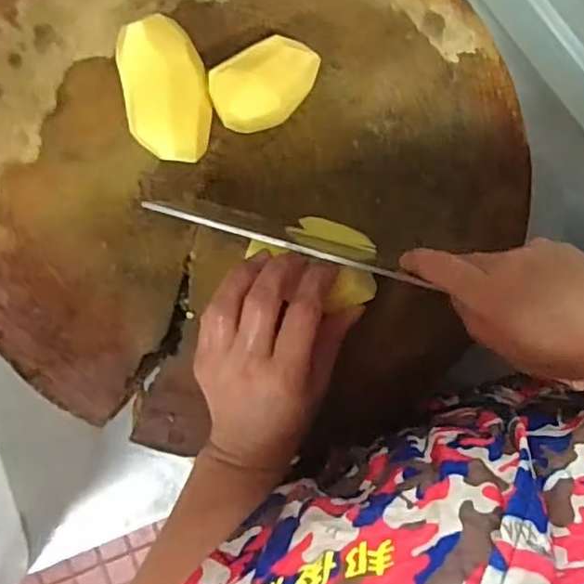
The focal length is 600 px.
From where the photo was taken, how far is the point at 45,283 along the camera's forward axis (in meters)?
0.450

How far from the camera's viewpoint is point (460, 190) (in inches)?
16.47

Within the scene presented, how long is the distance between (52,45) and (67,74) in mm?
21

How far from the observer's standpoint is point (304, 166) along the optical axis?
17.15 inches

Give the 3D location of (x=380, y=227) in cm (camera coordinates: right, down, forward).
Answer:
(6.7, -4.8, 43.0)

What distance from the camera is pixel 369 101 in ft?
1.396

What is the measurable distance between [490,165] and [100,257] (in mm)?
279

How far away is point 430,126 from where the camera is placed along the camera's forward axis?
420mm

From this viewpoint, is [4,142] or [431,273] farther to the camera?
[4,142]

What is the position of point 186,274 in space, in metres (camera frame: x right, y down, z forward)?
(-0.067, -0.015, 0.446)

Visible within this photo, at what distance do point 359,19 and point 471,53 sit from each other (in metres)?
0.085

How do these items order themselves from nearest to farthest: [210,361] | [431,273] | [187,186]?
[431,273]
[210,361]
[187,186]

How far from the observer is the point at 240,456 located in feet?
1.309

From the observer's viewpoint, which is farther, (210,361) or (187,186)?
(187,186)

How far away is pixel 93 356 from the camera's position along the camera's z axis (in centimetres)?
45.4

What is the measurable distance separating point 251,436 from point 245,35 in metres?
0.274

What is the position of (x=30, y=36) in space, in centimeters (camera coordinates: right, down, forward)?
(-16.9, -17.6, 44.2)

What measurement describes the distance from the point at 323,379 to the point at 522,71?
0.348 m

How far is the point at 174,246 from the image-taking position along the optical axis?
1.459 feet

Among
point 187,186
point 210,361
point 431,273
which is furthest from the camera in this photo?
point 187,186

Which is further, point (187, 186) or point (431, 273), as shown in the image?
point (187, 186)

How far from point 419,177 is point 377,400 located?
0.165m

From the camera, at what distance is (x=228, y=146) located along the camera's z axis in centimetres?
44.1
